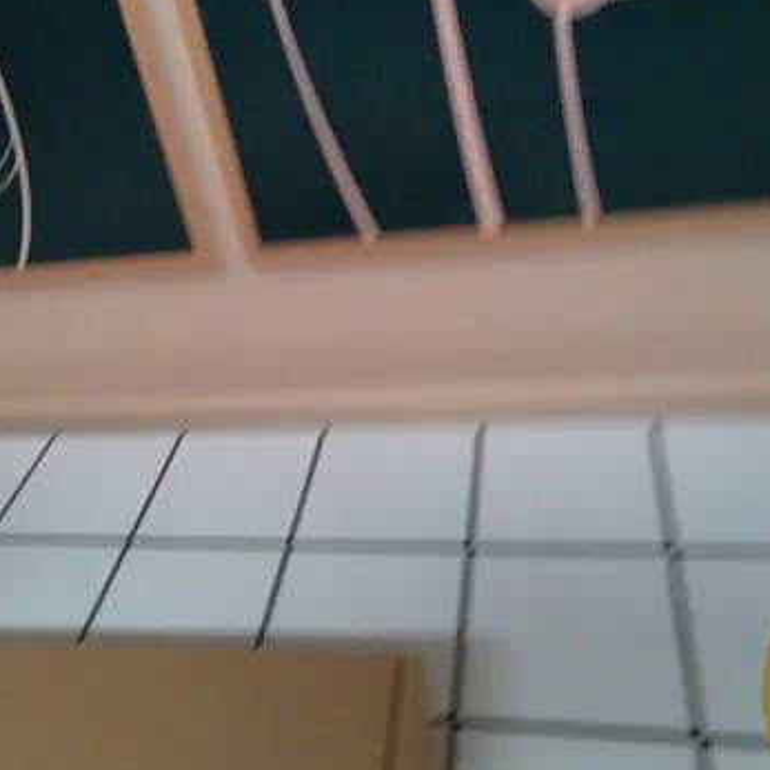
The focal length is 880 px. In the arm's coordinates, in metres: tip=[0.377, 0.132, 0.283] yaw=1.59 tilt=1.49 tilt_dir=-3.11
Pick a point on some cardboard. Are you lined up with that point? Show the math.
Cardboard: at (105, 753)
Spot straight below the gripper: below the image
Gap right in the image ≈ -0.143 m
Gap up in the image ≈ 0.158 m
Image right, in the arm's axes = (cos(yaw), sin(yaw)) = (cos(1.59), sin(1.59)) = (-0.019, 1.000)
Image up, in the arm's axes = (-sin(yaw), cos(yaw)) = (-1.000, -0.019)
Move = gap right × image right + gap up × image up = -0.143 × (-0.019, 1.000) + 0.158 × (-1.000, -0.019) = (-0.155, -0.146) m
Goal = tip + move = (0.377, 0.132) + (-0.155, -0.146) = (0.222, -0.014) m
Length of the move = √((-0.155)² + (-0.146)²) = 0.213 m
Lined up (within 0.02 m)? 0.213 ≥ 0.02, so no
